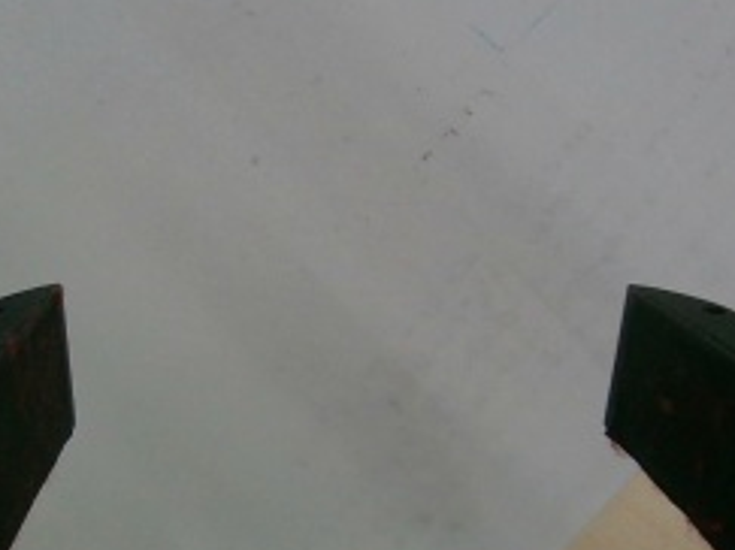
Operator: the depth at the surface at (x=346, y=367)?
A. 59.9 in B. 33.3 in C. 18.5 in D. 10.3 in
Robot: D.
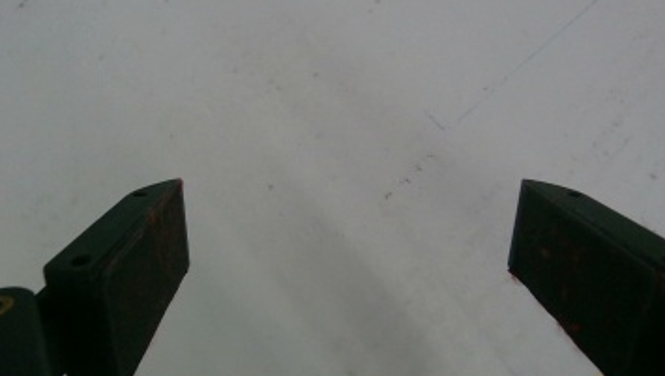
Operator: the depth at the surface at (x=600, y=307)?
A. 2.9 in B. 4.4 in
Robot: A.
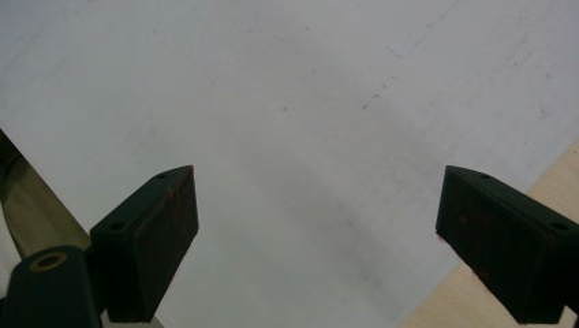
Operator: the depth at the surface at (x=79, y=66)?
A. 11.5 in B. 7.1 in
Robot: A.
